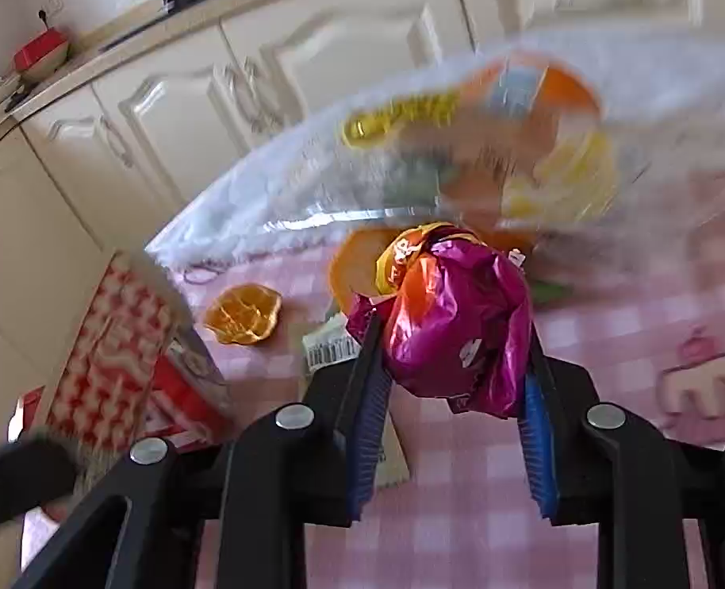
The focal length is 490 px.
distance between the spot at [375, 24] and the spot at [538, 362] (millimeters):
704
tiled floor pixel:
Not found.
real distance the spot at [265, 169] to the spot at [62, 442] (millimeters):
276
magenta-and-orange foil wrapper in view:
Yes.
